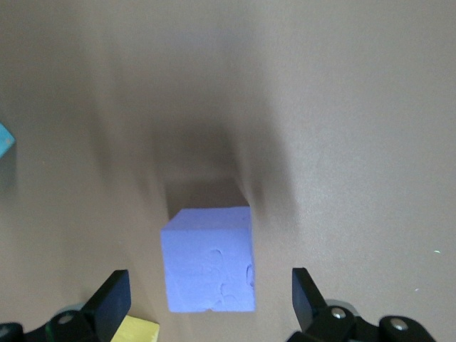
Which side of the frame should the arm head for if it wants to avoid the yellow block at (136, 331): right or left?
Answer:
right
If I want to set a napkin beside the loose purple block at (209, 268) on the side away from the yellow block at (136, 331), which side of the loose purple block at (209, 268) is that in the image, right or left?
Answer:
right
